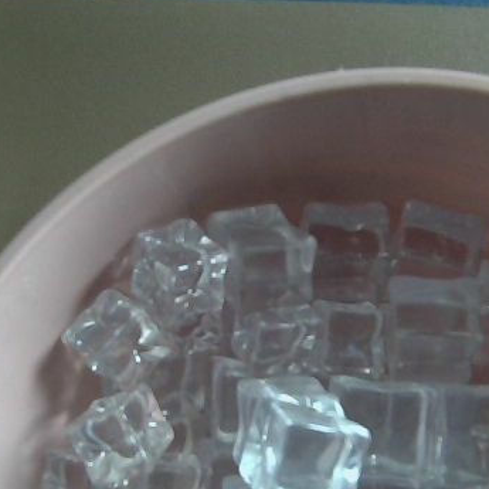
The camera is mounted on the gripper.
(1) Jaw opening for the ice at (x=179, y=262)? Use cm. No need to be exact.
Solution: Somewhere near 2cm.
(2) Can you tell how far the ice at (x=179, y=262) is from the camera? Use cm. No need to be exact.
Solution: About 17cm from the camera.
